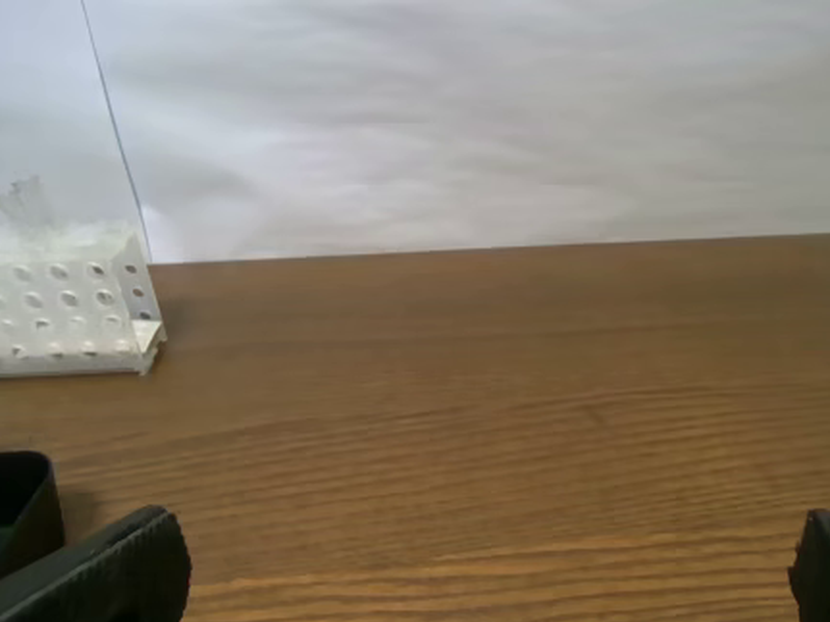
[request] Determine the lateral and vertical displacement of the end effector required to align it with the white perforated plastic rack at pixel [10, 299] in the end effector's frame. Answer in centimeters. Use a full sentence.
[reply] To line the gripper up with the white perforated plastic rack at pixel [10, 299] in its own frame, it should move 31.7 cm left and 8.9 cm down.
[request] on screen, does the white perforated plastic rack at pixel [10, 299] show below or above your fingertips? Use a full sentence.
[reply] The white perforated plastic rack at pixel [10, 299] appears above the fingertips in the image.
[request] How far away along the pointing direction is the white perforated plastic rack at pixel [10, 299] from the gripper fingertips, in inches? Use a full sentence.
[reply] To be level with the white perforated plastic rack at pixel [10, 299], the gripper must still advance 11.6 in.
